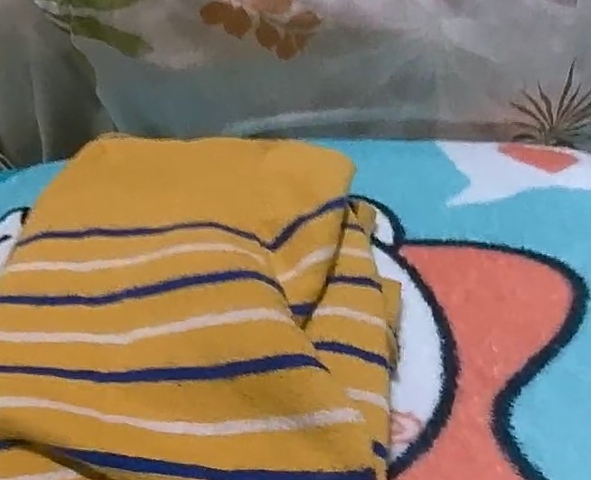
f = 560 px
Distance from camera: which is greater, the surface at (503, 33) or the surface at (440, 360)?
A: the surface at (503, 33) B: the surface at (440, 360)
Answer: A
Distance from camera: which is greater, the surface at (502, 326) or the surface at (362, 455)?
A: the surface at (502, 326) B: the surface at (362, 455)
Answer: A
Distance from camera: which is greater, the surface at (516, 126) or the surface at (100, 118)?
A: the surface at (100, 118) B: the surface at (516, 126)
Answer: A
